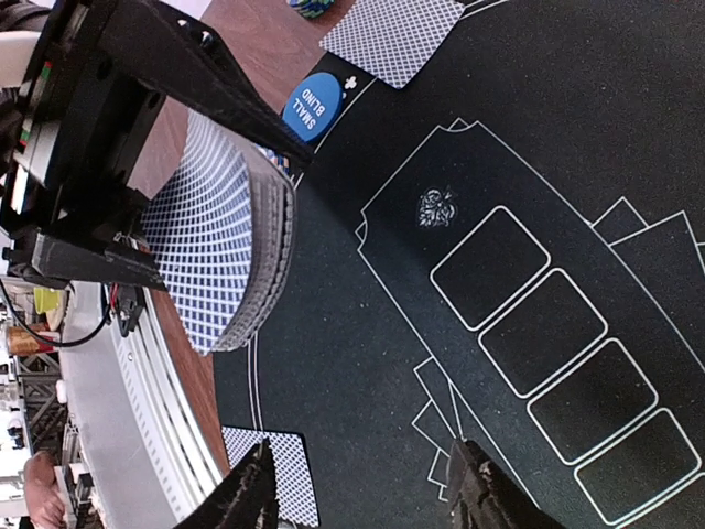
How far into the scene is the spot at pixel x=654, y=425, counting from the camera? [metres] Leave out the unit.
0.100

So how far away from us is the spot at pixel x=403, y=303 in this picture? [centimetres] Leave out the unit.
17.2

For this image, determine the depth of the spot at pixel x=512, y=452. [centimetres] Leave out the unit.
13.3

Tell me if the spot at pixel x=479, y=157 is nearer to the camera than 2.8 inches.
Nope.

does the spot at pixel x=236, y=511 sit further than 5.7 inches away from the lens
Nope.

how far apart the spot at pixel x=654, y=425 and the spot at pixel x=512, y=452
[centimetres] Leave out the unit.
6.0

